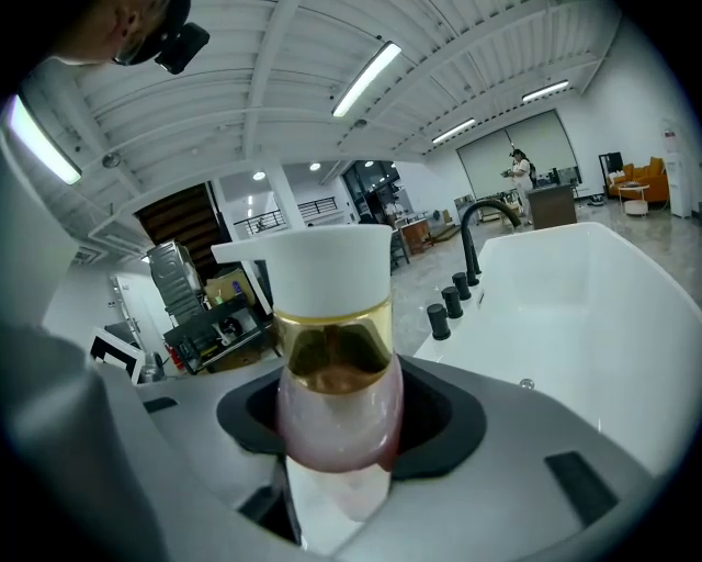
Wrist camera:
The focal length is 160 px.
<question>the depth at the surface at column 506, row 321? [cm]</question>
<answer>35.5</answer>
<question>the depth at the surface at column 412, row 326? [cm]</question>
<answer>139.1</answer>
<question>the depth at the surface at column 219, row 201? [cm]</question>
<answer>213.2</answer>
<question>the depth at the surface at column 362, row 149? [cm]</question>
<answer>328.6</answer>
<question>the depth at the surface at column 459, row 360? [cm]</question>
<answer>30.8</answer>
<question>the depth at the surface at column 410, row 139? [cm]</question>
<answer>343.9</answer>
